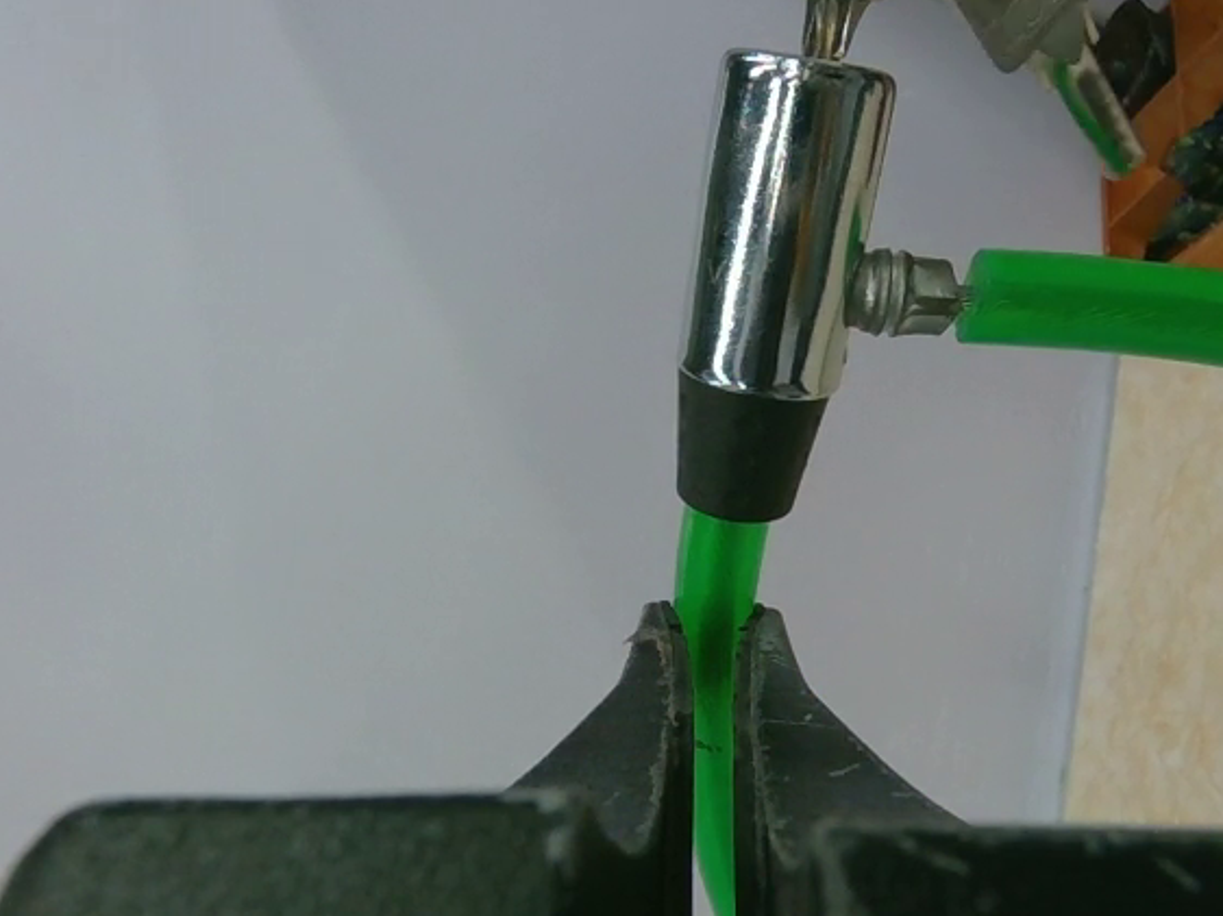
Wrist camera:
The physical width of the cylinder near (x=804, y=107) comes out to 2cm.
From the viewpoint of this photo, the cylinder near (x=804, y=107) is 11cm away.
